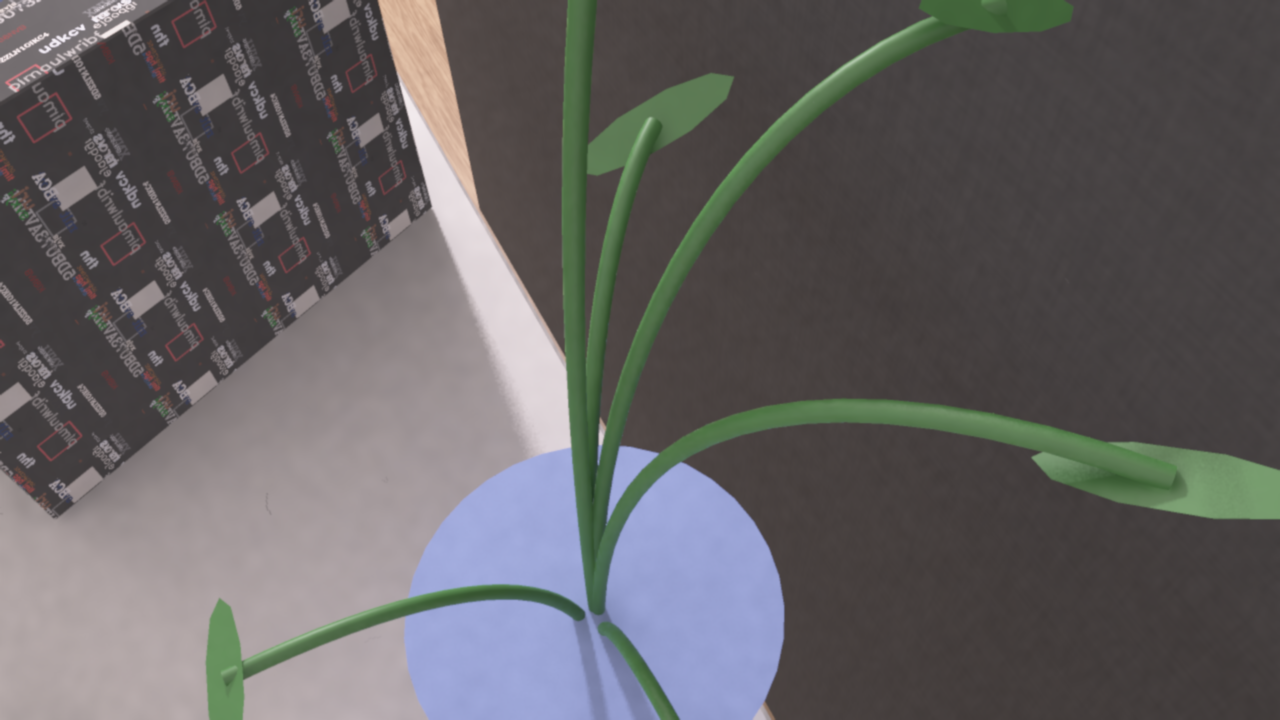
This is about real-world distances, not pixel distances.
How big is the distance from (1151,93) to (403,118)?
0.32 m

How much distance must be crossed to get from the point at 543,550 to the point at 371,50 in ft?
0.81

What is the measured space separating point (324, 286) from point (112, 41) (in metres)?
0.17

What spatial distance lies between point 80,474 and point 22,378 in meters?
0.06

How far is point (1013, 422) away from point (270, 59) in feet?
1.13

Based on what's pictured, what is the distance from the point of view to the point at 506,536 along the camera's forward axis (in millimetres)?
317

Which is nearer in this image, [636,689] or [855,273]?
[636,689]

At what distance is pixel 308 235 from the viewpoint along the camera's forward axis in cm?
47.4

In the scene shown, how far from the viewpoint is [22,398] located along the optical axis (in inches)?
15.47

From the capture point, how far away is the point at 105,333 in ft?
1.34

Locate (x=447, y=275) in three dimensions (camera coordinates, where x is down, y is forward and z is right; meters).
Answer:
(-0.041, 0.510, -0.093)

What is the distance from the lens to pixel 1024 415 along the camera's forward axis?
0.43 meters

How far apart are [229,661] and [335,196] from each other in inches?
11.19

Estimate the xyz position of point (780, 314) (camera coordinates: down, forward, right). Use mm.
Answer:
(-27, 625, 84)

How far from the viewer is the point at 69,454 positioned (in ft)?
1.39

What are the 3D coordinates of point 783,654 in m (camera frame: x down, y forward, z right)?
(0.255, 0.910, 0.124)

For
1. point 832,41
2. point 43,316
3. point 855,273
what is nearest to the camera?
point 43,316

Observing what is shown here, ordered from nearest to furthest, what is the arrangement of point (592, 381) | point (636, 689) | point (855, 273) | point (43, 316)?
point (592, 381) < point (636, 689) < point (43, 316) < point (855, 273)

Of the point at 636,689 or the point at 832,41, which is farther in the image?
the point at 832,41

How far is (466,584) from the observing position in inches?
12.15

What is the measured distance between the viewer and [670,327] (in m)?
0.84

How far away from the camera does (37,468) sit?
0.41m
